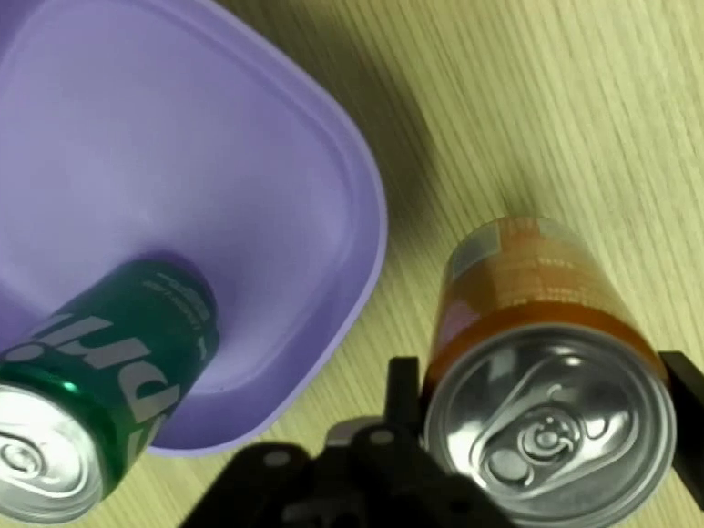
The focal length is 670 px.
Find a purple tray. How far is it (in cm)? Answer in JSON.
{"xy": [111, 133], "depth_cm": 27.1}
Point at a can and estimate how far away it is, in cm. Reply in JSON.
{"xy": [55, 415], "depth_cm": 19.6}
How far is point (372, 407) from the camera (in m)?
0.313
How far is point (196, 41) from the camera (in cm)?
25.4
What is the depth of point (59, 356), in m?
0.206
